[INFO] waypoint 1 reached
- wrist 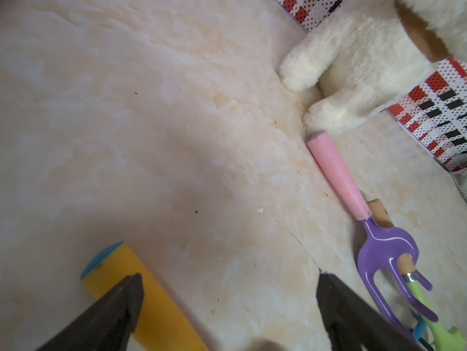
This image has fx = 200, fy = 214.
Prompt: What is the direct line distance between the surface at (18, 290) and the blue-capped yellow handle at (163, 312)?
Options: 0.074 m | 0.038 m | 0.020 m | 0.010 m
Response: 0.074 m

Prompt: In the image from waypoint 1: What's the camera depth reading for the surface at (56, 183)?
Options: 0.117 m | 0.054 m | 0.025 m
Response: 0.117 m

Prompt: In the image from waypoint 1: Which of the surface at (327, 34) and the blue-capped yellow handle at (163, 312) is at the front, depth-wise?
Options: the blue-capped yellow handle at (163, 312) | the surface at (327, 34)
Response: the blue-capped yellow handle at (163, 312)

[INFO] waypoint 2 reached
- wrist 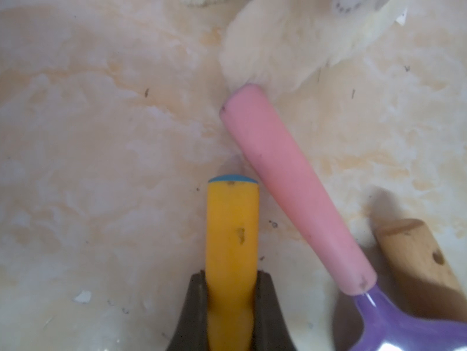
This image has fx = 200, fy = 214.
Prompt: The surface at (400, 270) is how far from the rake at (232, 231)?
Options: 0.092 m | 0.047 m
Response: 0.092 m

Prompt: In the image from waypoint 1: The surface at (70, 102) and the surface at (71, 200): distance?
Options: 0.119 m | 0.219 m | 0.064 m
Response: 0.064 m

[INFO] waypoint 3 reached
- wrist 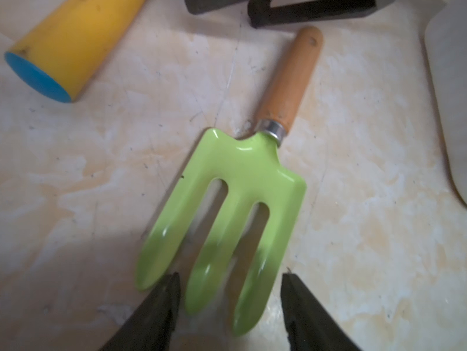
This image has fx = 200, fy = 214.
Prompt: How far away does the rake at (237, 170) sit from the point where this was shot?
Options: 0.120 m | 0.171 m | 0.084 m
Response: 0.120 m

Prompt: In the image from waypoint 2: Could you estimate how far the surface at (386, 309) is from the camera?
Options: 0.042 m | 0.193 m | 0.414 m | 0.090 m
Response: 0.090 m

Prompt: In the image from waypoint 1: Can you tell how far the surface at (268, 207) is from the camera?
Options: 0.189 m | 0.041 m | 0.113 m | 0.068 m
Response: 0.189 m

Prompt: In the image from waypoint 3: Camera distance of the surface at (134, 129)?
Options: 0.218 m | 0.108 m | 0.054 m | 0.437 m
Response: 0.108 m

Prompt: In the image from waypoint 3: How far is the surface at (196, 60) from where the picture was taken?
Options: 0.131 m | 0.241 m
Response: 0.131 m

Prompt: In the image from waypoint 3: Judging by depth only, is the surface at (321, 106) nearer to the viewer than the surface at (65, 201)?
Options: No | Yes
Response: No

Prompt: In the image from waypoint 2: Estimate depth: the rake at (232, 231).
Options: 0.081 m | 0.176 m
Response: 0.081 m

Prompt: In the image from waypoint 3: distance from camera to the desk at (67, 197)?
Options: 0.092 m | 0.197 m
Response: 0.092 m

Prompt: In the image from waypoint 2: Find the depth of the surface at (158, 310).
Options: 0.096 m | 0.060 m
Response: 0.096 m

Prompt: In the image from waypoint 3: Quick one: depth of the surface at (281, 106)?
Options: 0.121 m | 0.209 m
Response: 0.121 m

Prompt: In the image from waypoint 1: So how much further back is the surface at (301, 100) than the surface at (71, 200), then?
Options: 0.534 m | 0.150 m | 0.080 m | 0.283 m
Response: 0.150 m

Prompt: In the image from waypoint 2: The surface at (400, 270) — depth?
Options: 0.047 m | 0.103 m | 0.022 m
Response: 0.103 m

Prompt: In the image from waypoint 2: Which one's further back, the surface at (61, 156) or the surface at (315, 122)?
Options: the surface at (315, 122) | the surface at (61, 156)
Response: the surface at (315, 122)

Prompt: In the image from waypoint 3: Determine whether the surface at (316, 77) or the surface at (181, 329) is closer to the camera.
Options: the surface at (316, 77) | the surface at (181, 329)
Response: the surface at (181, 329)

